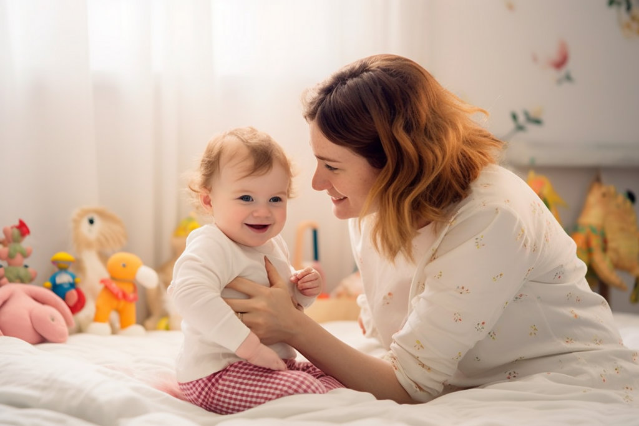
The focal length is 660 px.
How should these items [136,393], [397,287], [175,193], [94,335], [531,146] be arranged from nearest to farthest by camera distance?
[136,393] < [397,287] < [94,335] < [175,193] < [531,146]

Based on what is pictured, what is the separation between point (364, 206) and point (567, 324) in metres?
0.48

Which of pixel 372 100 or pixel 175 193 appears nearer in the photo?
pixel 372 100

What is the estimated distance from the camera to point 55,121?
7.30 ft

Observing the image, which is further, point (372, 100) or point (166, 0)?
point (166, 0)

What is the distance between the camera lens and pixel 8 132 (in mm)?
2146

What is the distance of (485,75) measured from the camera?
9.50 feet

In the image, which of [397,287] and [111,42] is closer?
[397,287]

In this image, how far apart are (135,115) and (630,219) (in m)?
2.09

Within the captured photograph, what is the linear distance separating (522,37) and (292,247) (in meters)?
1.40

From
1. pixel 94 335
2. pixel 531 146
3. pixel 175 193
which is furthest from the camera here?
pixel 531 146

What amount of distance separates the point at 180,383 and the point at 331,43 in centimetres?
171

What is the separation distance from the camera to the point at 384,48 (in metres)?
2.70

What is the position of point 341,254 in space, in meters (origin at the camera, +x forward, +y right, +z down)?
(2.73, 0.09, 0.17)

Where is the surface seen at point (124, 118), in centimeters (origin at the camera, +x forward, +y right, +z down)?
(235, -70, -34)

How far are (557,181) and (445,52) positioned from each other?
792mm

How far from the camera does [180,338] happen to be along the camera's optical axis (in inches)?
79.7

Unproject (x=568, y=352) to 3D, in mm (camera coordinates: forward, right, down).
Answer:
(1338, 508, 285)

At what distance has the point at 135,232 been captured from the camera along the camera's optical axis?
2.36 metres

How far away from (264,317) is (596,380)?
658mm

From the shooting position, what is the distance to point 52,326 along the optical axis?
5.90 ft

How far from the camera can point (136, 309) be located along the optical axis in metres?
2.41

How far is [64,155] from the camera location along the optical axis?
2240 millimetres
